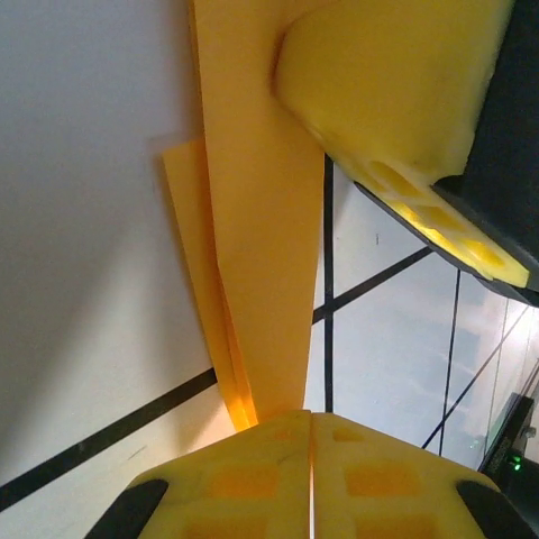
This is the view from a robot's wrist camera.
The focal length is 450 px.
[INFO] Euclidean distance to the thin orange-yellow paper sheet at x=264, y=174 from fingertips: 2.1 in
